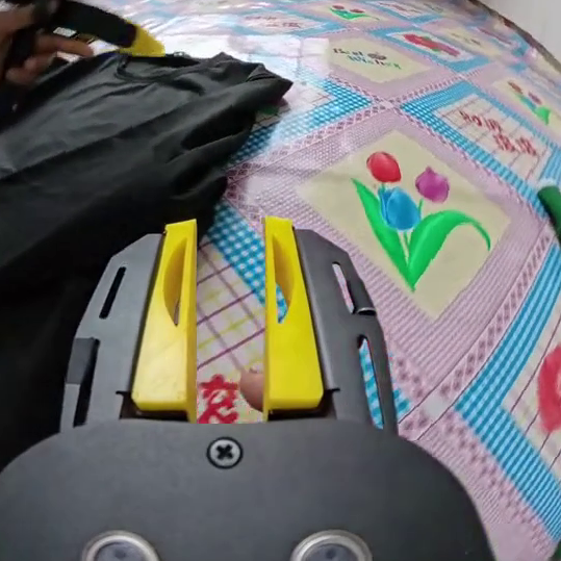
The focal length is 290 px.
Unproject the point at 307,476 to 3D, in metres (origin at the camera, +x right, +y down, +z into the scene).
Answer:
(0.006, 0.036, 0.048)

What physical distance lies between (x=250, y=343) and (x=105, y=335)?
6.07 inches

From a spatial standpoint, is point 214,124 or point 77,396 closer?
point 77,396

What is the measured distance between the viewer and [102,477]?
41 millimetres

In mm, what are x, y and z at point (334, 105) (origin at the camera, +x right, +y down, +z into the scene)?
(83, -237, 359)

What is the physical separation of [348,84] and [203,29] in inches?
15.94

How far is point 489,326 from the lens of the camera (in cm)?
23.3

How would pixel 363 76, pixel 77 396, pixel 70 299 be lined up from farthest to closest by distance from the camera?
pixel 363 76 > pixel 70 299 > pixel 77 396

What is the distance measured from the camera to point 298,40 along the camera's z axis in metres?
0.47

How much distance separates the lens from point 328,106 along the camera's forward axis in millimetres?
356

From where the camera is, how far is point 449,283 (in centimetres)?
24.9

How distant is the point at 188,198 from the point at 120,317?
0.20m

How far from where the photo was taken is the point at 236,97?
12.23 inches

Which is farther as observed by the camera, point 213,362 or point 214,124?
point 214,124

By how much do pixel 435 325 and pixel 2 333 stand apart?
374 millimetres

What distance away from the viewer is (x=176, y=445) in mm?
49

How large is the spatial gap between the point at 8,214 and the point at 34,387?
19.7cm

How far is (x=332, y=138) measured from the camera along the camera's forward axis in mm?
324

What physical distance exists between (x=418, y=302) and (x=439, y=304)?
2.1 centimetres

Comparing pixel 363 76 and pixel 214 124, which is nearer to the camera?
pixel 214 124

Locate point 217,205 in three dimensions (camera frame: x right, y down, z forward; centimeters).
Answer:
(-6.1, -7.2, 27.2)

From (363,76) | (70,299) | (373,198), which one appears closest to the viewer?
(70,299)

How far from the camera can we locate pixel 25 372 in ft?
0.58
